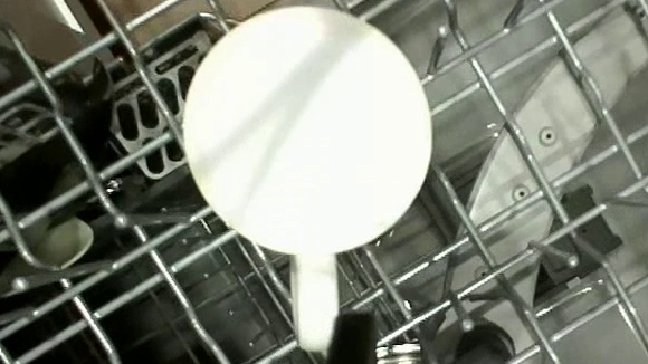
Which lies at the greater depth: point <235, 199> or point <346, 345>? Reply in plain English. Out of point <235, 199> and point <346, 345>, the one further from the camera is point <235, 199>.
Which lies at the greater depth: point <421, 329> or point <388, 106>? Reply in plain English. Out of point <421, 329> and point <388, 106>, the one further from the camera is point <421, 329>.
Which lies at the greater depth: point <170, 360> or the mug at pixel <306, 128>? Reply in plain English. Out of point <170, 360> and the mug at pixel <306, 128>, the one further from the camera is point <170, 360>.
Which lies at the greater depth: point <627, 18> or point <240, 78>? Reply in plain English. Out of point <627, 18> and point <240, 78>, the one further from the camera is point <627, 18>.
